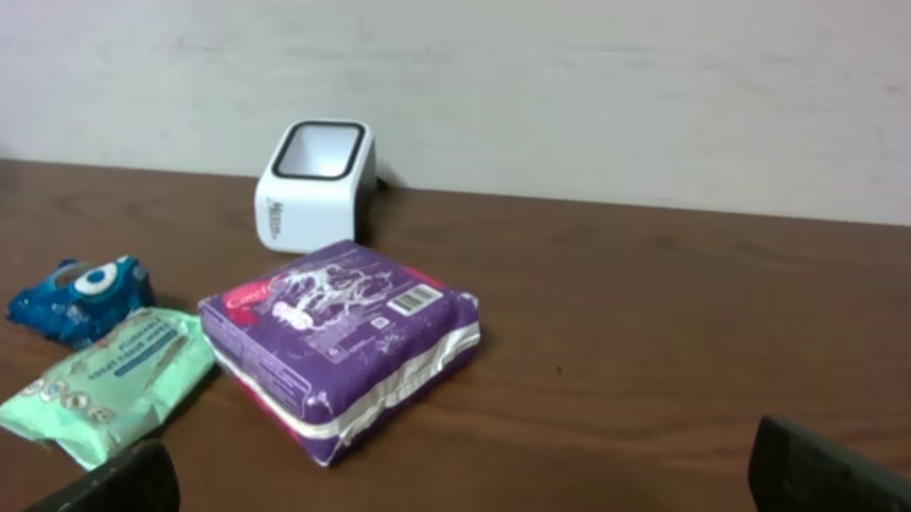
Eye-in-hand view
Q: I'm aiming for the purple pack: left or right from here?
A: Left.
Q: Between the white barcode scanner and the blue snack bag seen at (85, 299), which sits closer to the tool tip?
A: The blue snack bag.
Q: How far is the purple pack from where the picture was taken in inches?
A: 12.1 in.
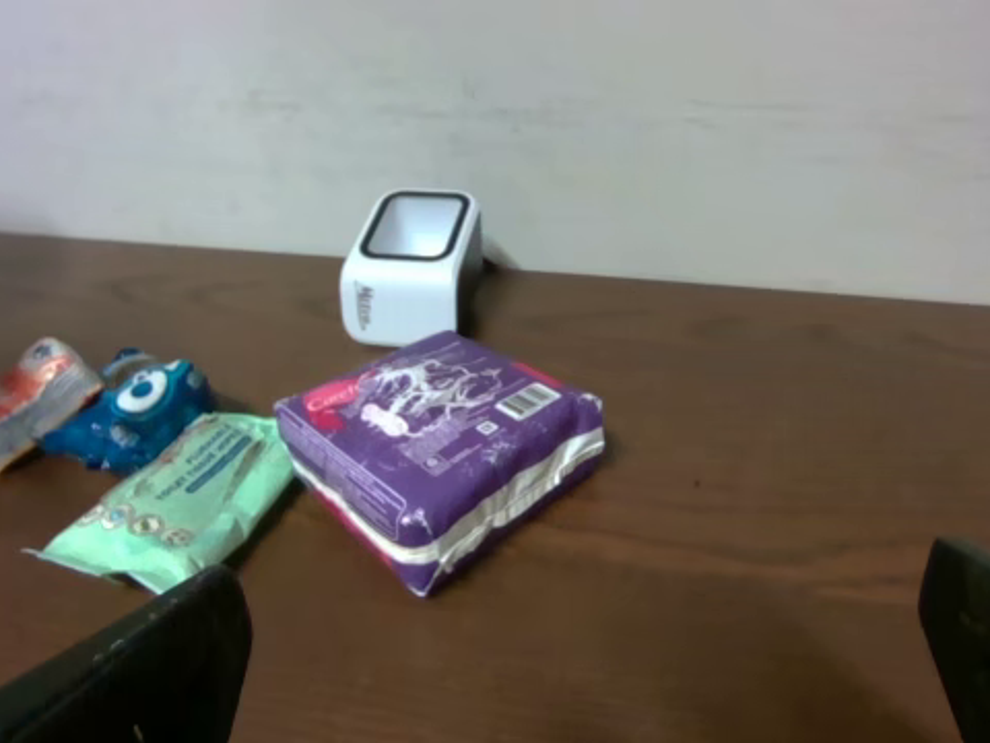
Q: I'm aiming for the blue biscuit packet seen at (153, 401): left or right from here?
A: Left.
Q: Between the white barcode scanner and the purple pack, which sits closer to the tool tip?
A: The purple pack.
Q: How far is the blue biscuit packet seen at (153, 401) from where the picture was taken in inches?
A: 13.8 in.
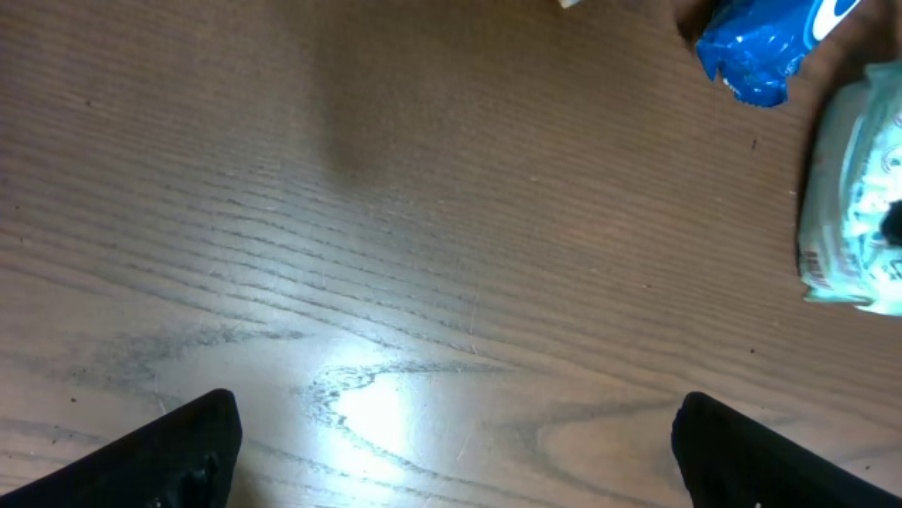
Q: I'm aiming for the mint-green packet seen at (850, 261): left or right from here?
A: Right.
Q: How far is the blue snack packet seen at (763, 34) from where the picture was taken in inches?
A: 7.0 in.
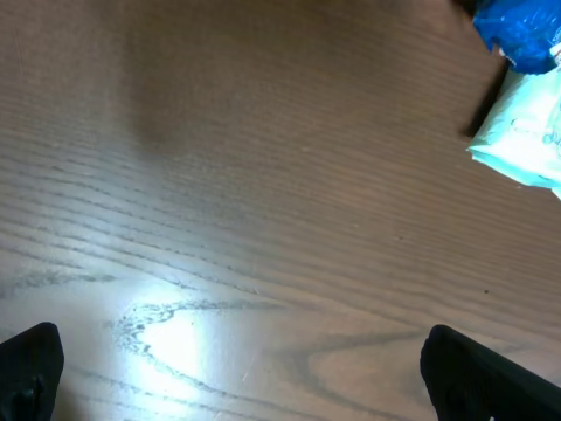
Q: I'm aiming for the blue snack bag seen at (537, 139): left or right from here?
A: Right.
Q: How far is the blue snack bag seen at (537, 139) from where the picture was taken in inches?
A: 8.2 in.
